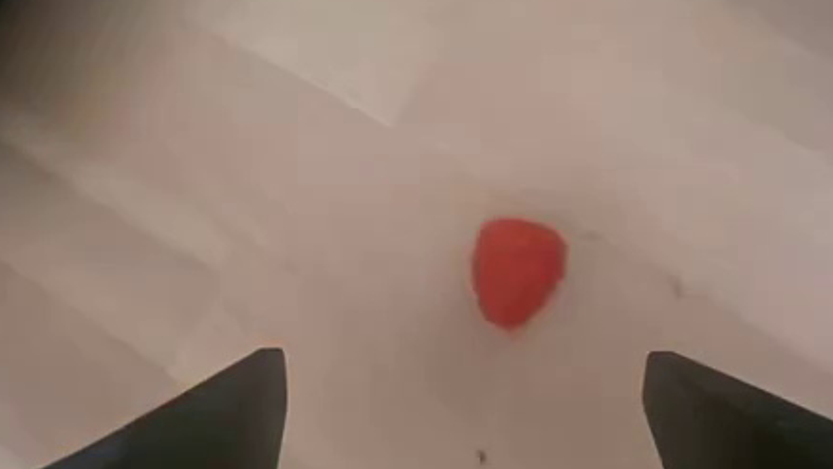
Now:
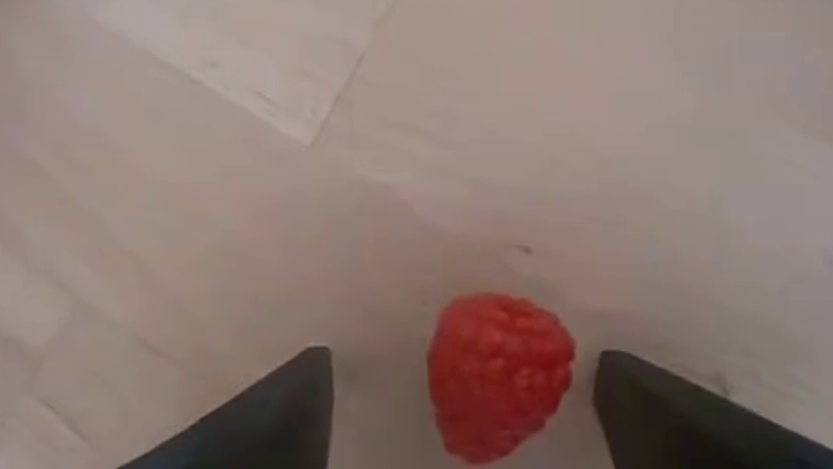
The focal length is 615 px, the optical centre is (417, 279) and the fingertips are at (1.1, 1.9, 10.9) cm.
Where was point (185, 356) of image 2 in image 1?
[307, 266]
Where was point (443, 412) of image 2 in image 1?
[480, 291]
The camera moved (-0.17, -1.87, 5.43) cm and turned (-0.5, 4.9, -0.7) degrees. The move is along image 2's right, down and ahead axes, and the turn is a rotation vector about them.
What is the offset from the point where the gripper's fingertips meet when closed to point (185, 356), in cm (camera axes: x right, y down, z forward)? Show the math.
Same point in image 1: (307, 266)
Lens distortion: small
With the camera's turn undone = (307, 266) rotated by (0.5, -4.9, 0.7) degrees = (252, 259)
Disparity in y = 259 - 356 = -97 px
Pixels from centre = 259 - 279 = -20 px
Depth = (focal length * move down - pixels from centre * move ahead) / disparity = (615 * (-1.87) - (-20) * 5.43) / (-97) = (-1150.05 - (-108.6)) / (-97) = -1041.45 / (-97) = 10.7 cm
Right of the camera = (x - centre x) * depth / focal length = (185 - 417) * 10.7 / 615 = -4.0 cm
Down from the camera = (y - centre y) * depth / focal length = (356 - 279) * 10.7 / 615 = 1.3 cm
From the fingertips = (right, down, depth) - fingertips = (-4.0, 1.3, 10.7) - (1.1, 1.9, 10.9) = (-5.1, -0.6, -0.2) cm
Between the fingers? no
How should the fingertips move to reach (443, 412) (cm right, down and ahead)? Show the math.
Same point in image 1: (480, 291)
Lens distortion: small
With the camera's turn undone = (480, 291) rotated by (0.5, -4.9, 0.7) degrees = (427, 286)
Disparity in y = 286 - 412 = -126 px
Pixels from centre = 286 - 279 = 7 px
Depth = (focal length * move down - pixels from centre * move ahead) / disparity = (615 * (-1.87) - 7 * 5.43) / (-126) = (-1150.05 - 38.01) / (-126) = -1188.06 / (-126) = 9.4 cm
Right of the camera = (x - centre x) * depth / focal length = (443 - 417) * 9.4 / 615 = 0.4 cm
Down from the camera = (y - centre y) * depth / focal length = (412 - 279) * 9.4 / 615 = 2.0 cm
From the fingertips = (right, down, depth) - fingertips = (0.4, 2.0, 9.4) - (1.1, 1.9, 10.9) = (-0.7, 0.1, -1.5) cm
Between the fingers? yes
